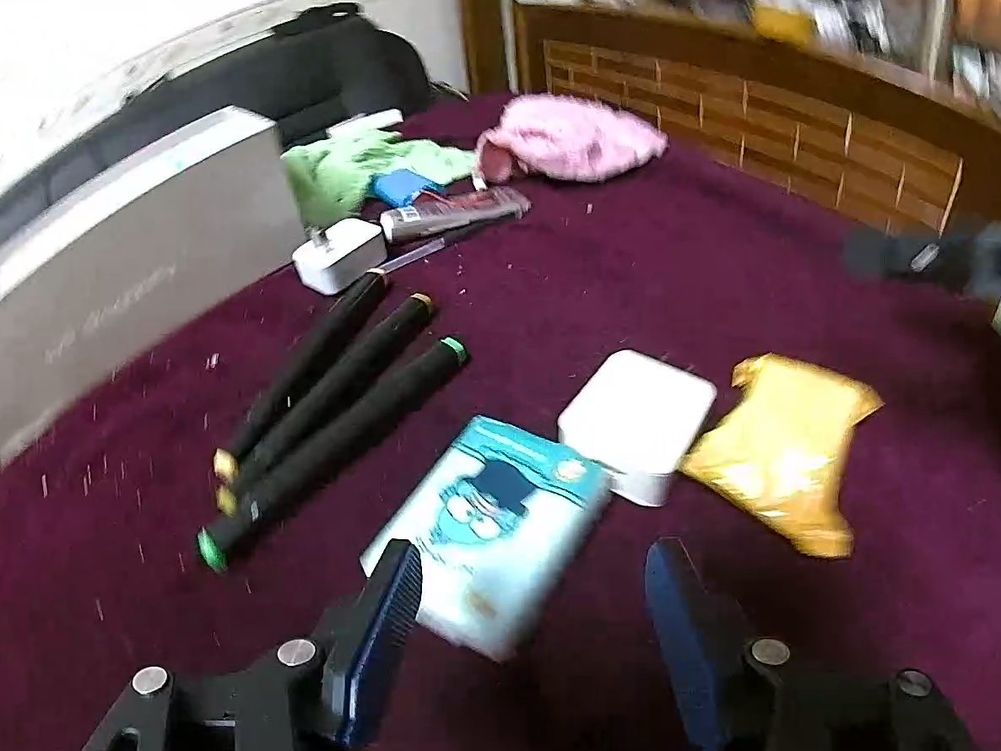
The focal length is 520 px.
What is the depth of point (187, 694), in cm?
6.2
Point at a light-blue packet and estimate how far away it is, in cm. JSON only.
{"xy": [502, 525], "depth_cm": 16.9}
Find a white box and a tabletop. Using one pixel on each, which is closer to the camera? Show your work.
White box: at (637, 424), depth ~ 18.7 cm
Tabletop: at (654, 272), depth ~ 27.5 cm
Compare the depths: 18.7 < 27.5
Answer: white box
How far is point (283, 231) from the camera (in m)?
0.297
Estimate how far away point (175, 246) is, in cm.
24.5
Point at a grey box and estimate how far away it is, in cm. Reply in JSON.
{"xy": [112, 281], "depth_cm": 22.3}
